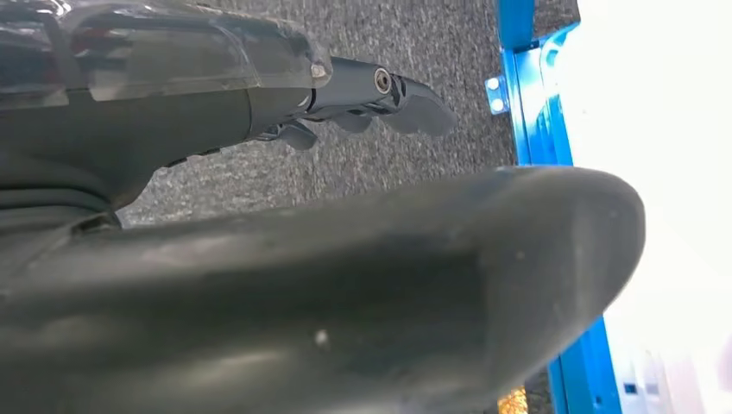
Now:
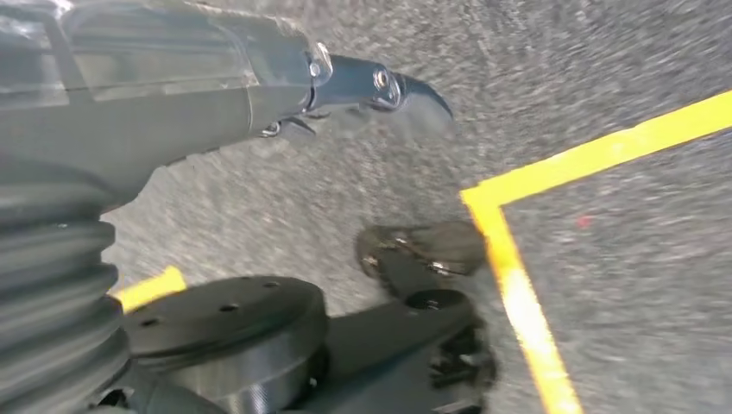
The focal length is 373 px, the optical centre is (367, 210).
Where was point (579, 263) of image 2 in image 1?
out of view
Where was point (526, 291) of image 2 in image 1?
out of view
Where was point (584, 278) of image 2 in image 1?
out of view
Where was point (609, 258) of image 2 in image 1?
out of view
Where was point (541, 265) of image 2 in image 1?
out of view
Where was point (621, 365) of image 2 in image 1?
out of view
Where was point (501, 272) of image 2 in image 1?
out of view
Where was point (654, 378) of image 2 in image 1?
out of view
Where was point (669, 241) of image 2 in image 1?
out of view
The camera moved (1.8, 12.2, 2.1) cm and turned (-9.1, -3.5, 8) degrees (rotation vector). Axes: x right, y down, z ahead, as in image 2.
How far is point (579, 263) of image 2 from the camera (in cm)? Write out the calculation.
Same point in image 1: out of view, so can't triangulate
Depth by eye ≈ 53.0 cm
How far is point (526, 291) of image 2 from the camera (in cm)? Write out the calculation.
Same point in image 1: out of view, so can't triangulate
Depth by eye ≈ 55.8 cm
